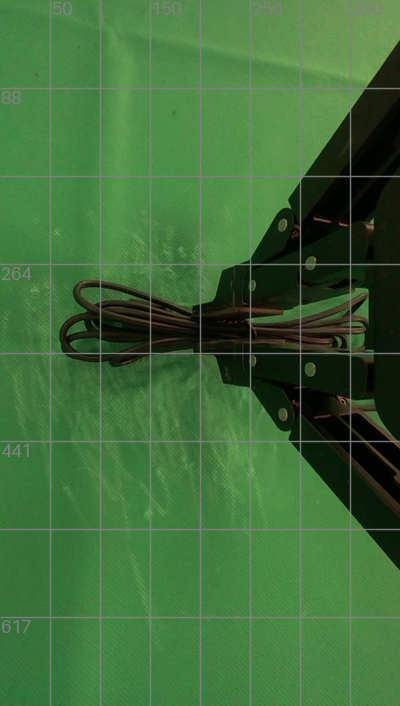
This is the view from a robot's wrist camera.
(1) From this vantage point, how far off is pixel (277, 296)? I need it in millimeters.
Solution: 106 mm
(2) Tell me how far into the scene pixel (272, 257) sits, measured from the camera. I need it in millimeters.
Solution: 105 mm
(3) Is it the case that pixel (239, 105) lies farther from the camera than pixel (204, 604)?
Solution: yes
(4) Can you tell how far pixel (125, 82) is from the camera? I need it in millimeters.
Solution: 188 mm
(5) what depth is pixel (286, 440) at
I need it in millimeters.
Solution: 177 mm
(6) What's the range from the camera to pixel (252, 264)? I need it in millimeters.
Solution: 113 mm
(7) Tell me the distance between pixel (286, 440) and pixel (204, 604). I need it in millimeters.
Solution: 81 mm
